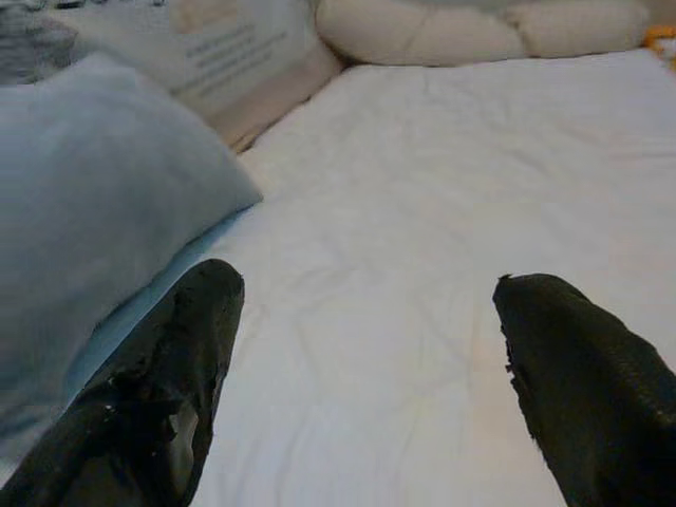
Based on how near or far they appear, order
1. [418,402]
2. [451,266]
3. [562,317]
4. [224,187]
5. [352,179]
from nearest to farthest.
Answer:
[562,317] < [418,402] < [451,266] < [224,187] < [352,179]

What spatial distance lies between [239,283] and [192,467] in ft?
0.13

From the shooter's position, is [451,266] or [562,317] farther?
[451,266]

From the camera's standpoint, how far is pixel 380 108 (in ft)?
2.76

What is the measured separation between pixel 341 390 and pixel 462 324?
12.0cm

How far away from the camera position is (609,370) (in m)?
0.07

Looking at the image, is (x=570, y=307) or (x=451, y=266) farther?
(x=451, y=266)

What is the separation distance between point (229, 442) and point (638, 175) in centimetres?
55.9

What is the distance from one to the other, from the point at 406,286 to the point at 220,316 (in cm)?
34.8

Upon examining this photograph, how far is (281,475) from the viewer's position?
0.28 metres

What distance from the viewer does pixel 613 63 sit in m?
0.89

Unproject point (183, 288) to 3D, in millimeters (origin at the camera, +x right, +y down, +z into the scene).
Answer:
(-30, 8, 82)

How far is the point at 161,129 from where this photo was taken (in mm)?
449

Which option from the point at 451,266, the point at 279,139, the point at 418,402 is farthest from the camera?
the point at 279,139

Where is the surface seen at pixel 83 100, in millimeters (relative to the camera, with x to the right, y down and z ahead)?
(-242, -141, 410)

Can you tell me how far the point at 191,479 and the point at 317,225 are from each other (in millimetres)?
462

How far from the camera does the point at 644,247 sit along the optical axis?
1.402ft

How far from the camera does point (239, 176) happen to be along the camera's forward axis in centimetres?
54.5

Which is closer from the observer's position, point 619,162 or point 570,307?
point 570,307

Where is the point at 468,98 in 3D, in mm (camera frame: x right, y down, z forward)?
(254, -288, 828)

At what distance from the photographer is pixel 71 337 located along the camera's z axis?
343mm

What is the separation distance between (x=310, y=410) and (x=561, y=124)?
0.62 meters

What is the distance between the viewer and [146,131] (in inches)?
16.99
